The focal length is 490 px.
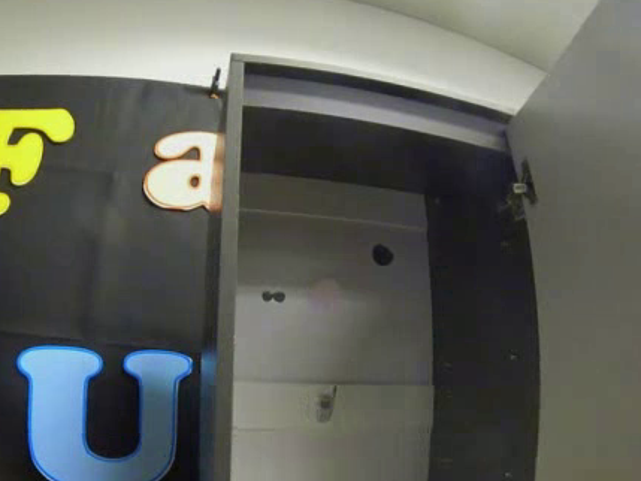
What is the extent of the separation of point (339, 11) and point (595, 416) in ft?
5.864

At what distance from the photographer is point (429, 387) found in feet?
2.443

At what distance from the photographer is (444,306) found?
2.512 ft

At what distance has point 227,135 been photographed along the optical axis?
478 millimetres

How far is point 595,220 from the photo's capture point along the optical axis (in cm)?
45.9

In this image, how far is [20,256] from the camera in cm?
80.2

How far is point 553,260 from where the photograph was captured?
1.694 feet

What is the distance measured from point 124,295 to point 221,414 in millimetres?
568

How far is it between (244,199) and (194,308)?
0.276m

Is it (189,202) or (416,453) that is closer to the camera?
(416,453)

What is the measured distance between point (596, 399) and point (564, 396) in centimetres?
5.0

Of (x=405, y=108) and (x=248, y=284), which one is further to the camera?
(x=248, y=284)

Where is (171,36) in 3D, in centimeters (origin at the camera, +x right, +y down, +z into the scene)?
(-39.5, -71.7, 127.1)

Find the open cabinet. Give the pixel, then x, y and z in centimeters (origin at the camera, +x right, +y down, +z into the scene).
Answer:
(327, 411), at (1.7, 29.2, 68.4)

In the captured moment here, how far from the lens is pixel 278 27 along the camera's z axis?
1.489 metres

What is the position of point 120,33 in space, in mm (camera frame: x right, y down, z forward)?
(-527, -729, 1208)

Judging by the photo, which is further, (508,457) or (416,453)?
(416,453)

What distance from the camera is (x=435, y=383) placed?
2.454ft
